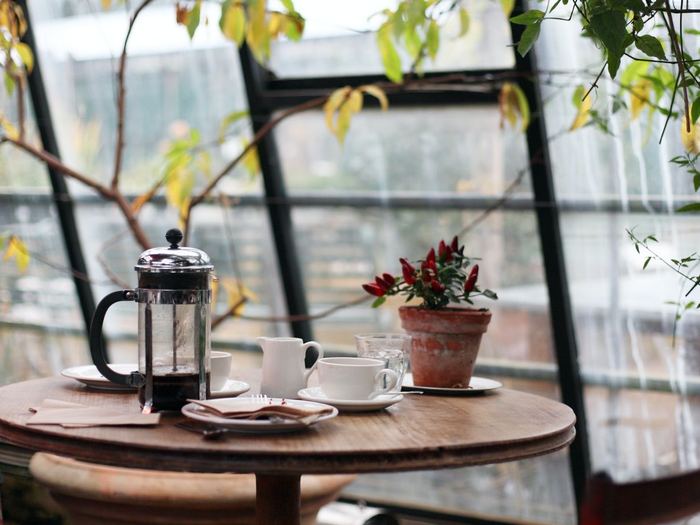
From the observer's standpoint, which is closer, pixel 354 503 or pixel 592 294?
pixel 592 294

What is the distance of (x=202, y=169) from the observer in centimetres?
296

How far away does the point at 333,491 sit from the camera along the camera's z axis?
2.49 meters

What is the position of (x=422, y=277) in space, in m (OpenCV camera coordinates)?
(0.14, 0.03, 1.68)

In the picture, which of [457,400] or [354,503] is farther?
[354,503]

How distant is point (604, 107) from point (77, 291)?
2331 millimetres

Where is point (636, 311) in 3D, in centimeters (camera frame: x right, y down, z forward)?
(86, 15, 259)

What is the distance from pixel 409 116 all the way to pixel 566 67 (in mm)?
593

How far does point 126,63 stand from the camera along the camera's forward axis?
3.43 metres

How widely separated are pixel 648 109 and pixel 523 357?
0.90m

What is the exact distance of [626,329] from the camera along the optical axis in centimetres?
261

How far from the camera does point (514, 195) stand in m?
2.82

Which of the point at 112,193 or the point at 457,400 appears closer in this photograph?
the point at 457,400

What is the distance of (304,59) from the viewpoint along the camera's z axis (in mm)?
3130

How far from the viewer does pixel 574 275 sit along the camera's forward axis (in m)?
2.71

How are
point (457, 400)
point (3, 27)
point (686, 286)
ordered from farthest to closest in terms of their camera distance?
point (3, 27) → point (686, 286) → point (457, 400)

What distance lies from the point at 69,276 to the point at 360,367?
2.64 meters

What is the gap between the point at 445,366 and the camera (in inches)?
65.1

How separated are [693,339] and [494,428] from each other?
56.2 inches

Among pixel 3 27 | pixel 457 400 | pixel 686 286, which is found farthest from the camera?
pixel 3 27

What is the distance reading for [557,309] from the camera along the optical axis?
2722 millimetres

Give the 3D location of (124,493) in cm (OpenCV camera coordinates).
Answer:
(-61, 63, 241)

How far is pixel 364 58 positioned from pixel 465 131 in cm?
44
